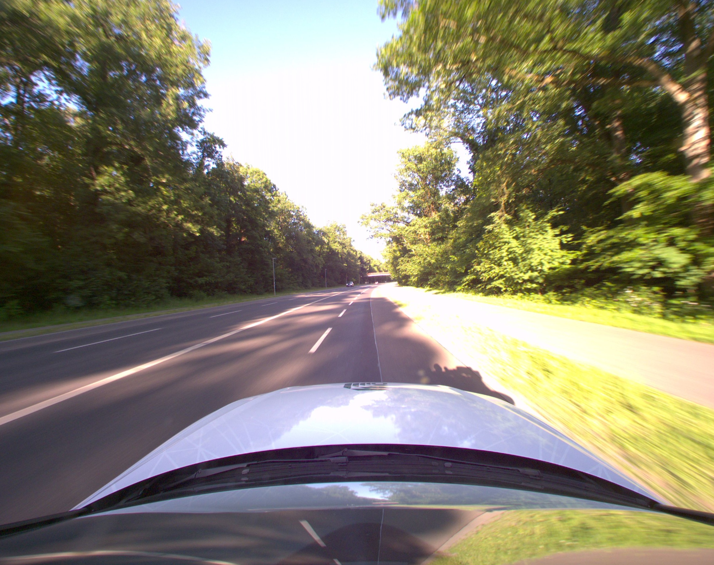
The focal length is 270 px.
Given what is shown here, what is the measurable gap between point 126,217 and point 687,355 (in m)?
23.3

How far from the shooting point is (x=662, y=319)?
7.85 meters

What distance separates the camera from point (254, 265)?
38.0m

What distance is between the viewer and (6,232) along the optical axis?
11.5 m

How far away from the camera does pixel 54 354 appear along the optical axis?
5.93m

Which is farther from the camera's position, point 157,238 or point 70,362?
point 157,238

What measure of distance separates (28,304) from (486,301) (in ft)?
81.8

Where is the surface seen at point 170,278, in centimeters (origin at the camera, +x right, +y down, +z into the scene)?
(-1581, -19, 2206)

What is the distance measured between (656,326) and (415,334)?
243 inches

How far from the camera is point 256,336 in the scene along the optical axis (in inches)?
307

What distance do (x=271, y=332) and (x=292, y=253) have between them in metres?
60.0

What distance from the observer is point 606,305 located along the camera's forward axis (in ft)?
31.9

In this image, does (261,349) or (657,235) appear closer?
(261,349)

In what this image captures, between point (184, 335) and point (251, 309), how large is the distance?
766 centimetres

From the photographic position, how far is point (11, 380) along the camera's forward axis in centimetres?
441

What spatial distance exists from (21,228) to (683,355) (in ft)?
74.3

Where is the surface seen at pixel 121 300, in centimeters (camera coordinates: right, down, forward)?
(-1606, 125, 1782)

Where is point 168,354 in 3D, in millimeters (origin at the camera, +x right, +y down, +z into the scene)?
(-4291, 1604, 5922)

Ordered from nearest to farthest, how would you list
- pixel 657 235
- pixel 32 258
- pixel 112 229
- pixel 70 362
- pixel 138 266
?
pixel 70 362 < pixel 657 235 < pixel 32 258 < pixel 112 229 < pixel 138 266

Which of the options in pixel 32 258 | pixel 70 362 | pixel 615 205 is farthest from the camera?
pixel 615 205

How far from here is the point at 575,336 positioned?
21.6 feet

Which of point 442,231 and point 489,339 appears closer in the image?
point 489,339

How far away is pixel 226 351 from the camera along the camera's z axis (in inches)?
239
